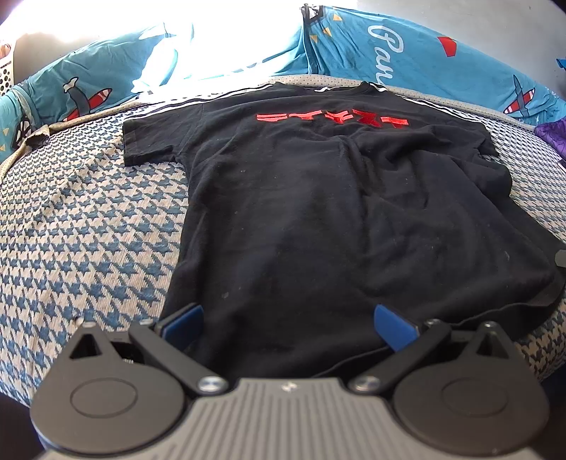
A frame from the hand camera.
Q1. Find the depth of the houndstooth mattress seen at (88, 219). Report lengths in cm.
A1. The houndstooth mattress seen at (88, 219) sits about 21.2 cm away.

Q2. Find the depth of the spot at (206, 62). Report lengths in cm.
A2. Looks like 40.3 cm.

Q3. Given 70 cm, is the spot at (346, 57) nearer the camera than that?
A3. yep

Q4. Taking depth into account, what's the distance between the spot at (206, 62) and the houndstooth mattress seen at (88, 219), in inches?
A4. roughly 15.0 in

